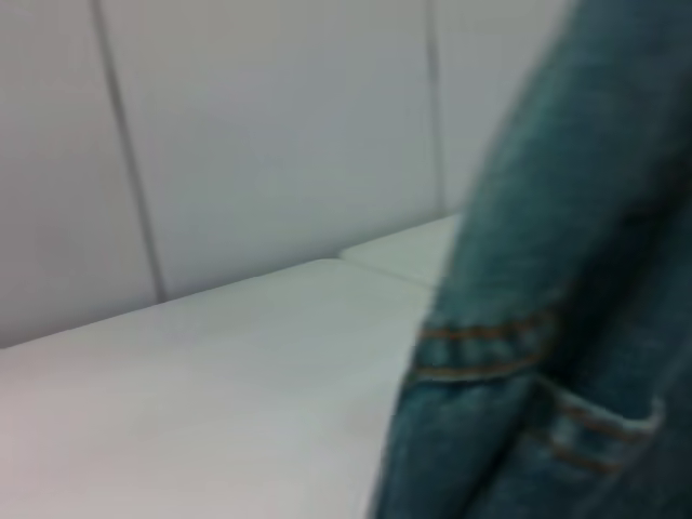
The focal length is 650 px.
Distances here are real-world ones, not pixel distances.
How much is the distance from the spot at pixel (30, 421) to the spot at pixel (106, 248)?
20.5 centimetres.
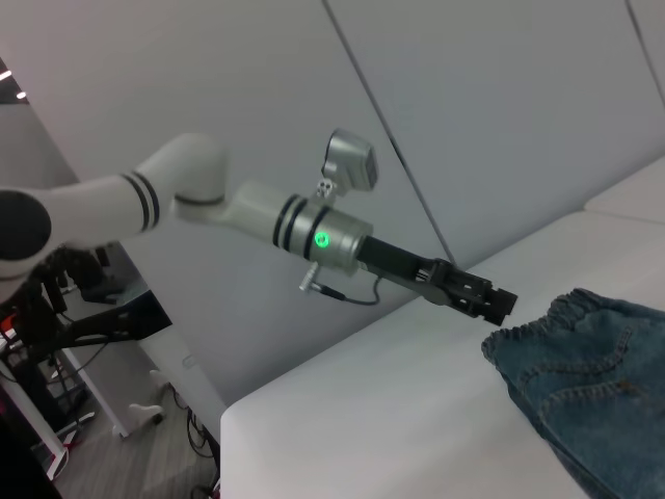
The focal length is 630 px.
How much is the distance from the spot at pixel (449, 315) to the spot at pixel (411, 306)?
9.8 centimetres.
